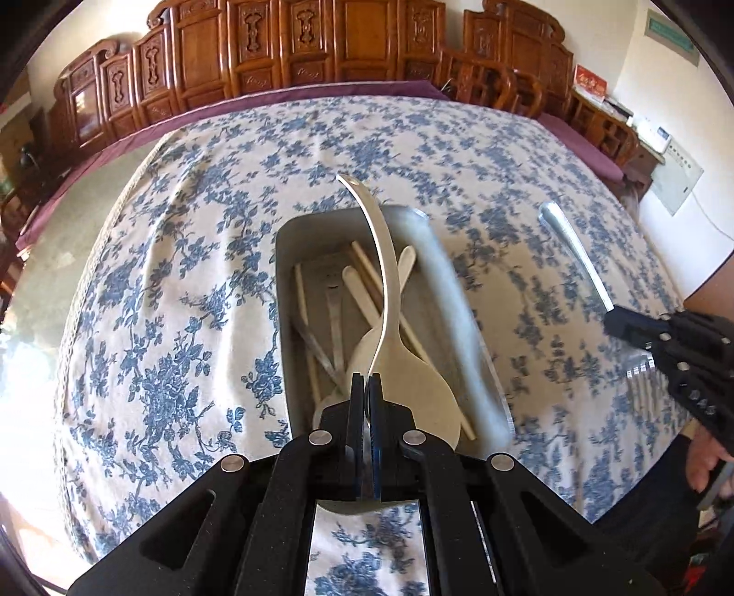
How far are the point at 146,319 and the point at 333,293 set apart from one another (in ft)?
0.62

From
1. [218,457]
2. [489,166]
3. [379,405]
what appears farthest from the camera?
[489,166]

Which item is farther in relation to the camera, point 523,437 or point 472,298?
point 472,298

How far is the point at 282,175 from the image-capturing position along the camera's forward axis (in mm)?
322

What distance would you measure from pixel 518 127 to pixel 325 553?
0.81 m

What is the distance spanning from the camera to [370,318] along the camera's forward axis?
21.6 cm

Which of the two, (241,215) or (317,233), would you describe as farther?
(241,215)

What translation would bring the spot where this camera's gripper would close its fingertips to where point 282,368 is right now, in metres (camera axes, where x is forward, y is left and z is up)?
(0.019, 0.046, 0.003)

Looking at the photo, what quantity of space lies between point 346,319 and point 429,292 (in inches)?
3.00

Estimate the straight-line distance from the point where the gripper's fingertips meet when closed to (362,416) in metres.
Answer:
0.04

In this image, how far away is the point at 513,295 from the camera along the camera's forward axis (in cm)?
24.9

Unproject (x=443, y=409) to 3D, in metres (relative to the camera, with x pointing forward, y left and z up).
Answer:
(0.138, -0.040, -0.051)

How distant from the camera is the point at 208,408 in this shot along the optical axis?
7.22 inches

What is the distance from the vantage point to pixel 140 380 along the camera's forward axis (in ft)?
0.61

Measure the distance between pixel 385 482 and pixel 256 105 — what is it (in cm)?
111.1

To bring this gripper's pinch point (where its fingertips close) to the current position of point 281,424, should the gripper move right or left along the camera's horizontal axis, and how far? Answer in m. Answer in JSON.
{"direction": "left", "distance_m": 0.060}

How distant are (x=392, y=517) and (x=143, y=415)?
0.702 ft

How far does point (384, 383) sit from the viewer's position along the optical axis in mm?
136

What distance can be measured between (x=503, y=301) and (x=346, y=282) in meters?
0.15

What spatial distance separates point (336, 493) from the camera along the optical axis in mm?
65

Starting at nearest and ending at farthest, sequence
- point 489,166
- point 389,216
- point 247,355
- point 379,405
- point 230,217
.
point 379,405, point 247,355, point 389,216, point 230,217, point 489,166

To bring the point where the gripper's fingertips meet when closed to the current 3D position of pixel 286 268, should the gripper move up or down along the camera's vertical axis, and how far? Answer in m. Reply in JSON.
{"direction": "up", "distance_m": 0.070}

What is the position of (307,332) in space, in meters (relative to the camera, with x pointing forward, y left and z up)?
(0.214, 0.046, -0.015)

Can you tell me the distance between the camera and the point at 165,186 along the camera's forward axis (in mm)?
322

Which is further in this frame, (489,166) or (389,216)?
(489,166)

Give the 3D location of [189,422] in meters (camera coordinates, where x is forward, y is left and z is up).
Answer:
(0.176, 0.138, -0.085)

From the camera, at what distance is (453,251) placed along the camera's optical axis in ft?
0.89
